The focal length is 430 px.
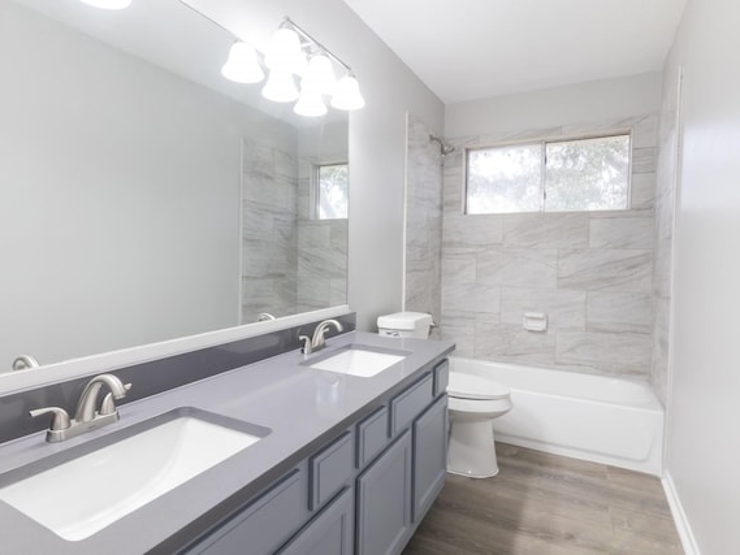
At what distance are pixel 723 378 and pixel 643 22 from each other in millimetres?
2037

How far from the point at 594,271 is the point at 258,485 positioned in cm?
312

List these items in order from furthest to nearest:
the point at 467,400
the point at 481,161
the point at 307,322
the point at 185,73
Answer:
the point at 481,161 > the point at 467,400 > the point at 307,322 > the point at 185,73

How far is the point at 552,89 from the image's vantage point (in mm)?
3356

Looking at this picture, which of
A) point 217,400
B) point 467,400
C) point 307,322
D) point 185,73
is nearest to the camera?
point 217,400

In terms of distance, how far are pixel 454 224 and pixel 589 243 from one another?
105 cm

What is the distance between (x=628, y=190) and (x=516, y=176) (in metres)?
0.81

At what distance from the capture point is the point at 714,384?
159 cm

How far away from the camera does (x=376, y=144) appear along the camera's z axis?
2611mm

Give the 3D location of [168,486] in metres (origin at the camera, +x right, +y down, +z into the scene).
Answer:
(-0.50, 0.51, 1.04)

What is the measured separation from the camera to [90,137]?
1.13 meters

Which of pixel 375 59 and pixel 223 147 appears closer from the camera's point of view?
pixel 223 147

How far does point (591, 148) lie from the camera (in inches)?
132

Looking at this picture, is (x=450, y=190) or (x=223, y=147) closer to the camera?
(x=223, y=147)

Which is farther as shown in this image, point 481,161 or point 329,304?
point 481,161

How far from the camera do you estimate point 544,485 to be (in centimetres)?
242

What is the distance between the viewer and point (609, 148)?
10.8 feet

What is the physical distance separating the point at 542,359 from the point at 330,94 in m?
2.59

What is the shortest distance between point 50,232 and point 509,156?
131 inches

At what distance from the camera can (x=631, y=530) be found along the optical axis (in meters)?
2.03

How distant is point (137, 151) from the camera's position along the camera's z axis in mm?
1268

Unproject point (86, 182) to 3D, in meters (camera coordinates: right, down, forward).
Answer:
(-0.76, -0.25, 1.13)

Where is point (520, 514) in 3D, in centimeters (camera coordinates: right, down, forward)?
(75, 117, 214)
